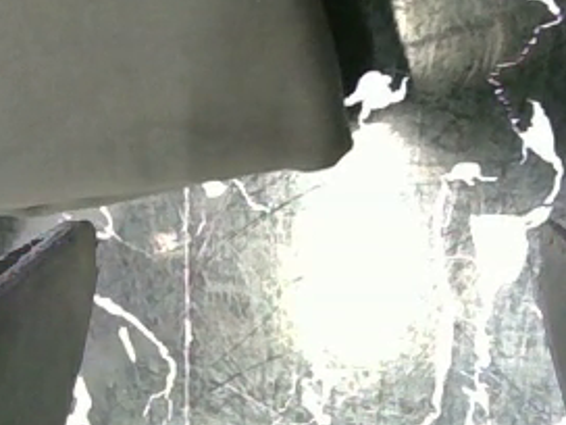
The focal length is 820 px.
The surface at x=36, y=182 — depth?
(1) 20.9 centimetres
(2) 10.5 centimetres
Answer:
1
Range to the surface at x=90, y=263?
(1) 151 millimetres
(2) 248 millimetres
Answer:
1
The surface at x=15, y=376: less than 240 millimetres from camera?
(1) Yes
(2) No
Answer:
1
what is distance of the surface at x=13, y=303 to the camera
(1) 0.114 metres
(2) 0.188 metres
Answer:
1
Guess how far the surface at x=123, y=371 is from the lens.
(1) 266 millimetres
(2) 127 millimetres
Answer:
1
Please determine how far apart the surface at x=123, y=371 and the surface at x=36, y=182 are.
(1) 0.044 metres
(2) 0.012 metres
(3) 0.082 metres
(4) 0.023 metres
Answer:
3
